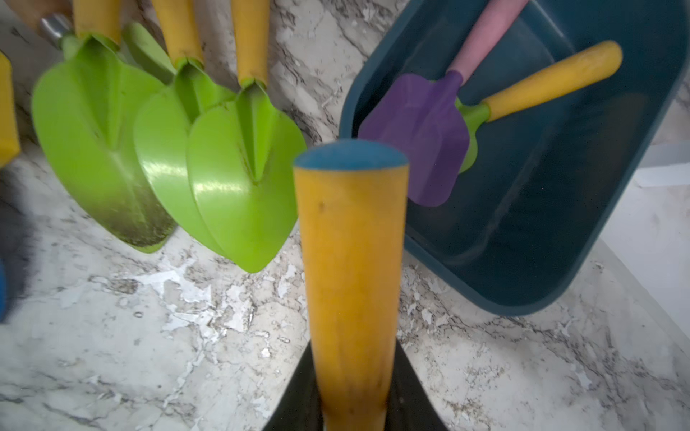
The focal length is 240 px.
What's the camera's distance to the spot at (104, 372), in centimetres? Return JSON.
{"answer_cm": 15.3}
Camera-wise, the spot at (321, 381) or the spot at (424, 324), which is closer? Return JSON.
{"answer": "spot at (321, 381)"}
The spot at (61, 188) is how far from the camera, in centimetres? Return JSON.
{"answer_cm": 14.6}
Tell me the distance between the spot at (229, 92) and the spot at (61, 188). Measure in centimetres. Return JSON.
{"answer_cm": 11.7}
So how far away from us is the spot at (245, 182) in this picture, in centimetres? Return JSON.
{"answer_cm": 14.2}
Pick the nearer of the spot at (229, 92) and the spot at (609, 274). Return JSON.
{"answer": "spot at (229, 92)"}
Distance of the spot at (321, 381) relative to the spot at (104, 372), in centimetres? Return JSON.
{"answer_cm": 18.1}
